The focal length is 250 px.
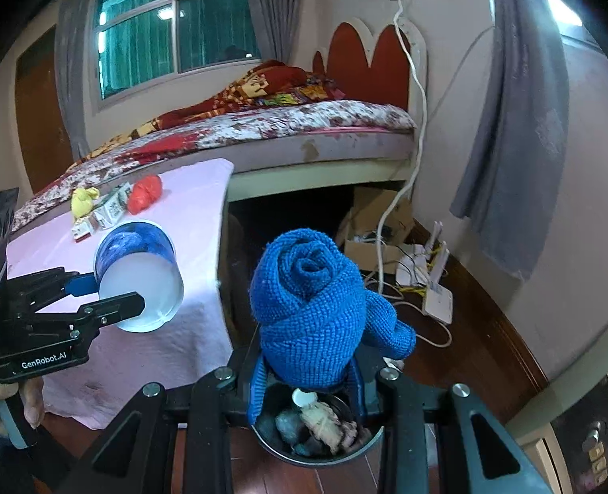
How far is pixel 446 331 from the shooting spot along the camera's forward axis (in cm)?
64.8

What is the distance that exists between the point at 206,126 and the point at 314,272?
3.040 ft

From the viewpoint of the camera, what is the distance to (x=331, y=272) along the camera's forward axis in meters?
0.090

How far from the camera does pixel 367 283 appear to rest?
2.733 feet

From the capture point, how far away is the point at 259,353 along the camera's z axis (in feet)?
0.284

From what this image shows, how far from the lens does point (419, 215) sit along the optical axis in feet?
3.271

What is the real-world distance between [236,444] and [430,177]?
3.604 ft

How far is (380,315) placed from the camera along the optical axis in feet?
0.310

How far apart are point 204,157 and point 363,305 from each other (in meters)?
0.747

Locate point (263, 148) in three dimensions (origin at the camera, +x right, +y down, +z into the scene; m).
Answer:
(-0.127, -0.316, 0.727)

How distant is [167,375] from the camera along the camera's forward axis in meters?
0.296

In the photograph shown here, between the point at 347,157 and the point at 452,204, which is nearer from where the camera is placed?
the point at 452,204

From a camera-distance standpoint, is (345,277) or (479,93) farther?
(479,93)

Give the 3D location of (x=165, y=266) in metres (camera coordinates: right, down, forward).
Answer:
(-0.098, 0.013, 0.153)

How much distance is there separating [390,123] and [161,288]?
89.3 cm

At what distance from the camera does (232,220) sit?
0.761 m

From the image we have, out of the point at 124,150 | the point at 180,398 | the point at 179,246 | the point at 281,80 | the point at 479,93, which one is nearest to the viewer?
the point at 180,398

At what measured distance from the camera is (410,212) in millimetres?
837

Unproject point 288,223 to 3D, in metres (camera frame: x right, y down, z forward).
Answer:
(-0.073, -0.112, 1.154)

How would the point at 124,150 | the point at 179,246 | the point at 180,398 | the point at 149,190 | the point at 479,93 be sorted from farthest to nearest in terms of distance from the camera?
the point at 124,150, the point at 479,93, the point at 149,190, the point at 179,246, the point at 180,398

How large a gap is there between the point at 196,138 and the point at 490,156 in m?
0.828

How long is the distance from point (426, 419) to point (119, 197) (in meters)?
0.602

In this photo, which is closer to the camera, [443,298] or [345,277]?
[345,277]
